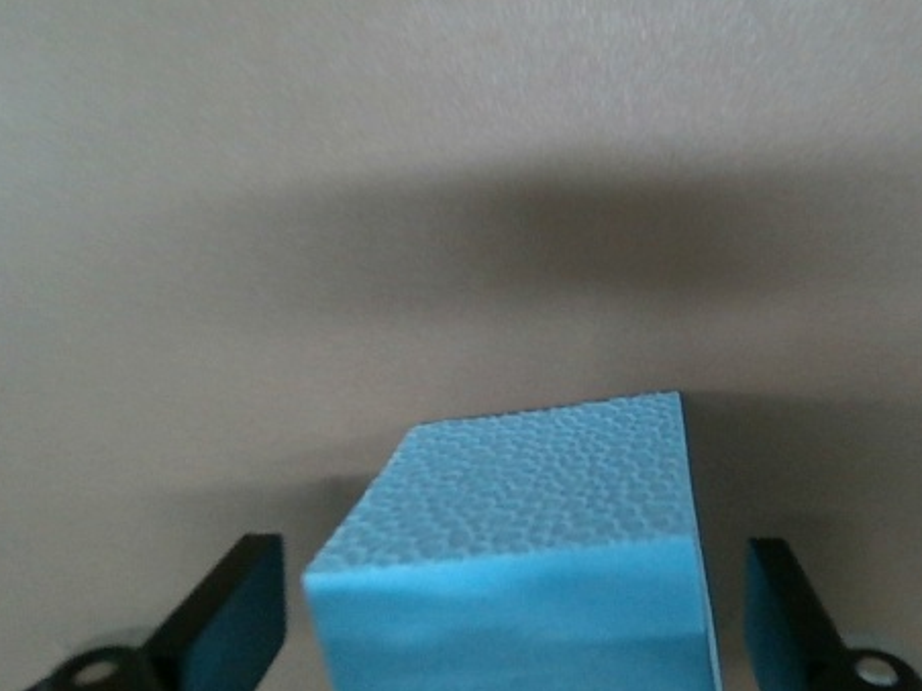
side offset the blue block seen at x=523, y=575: 4 millimeters right.
